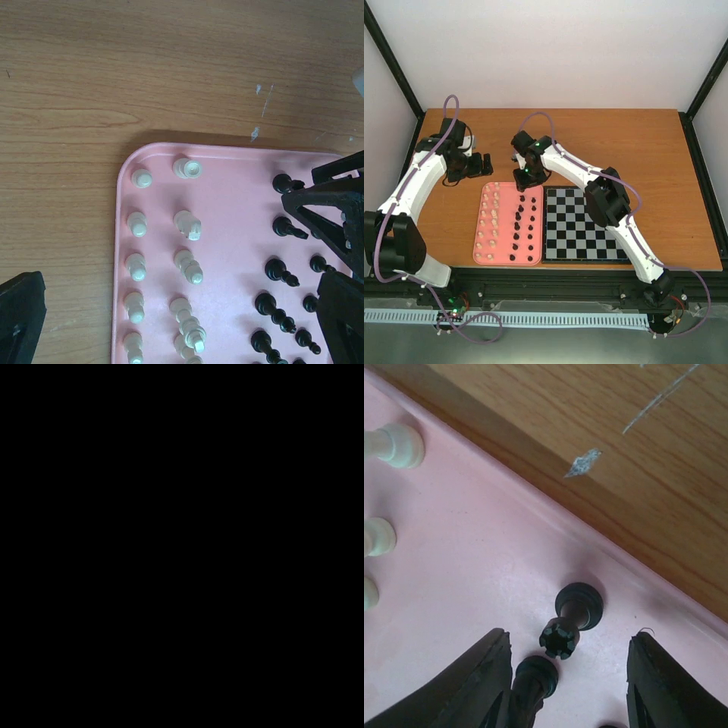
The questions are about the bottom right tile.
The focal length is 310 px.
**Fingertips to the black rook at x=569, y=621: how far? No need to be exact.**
0.01 m

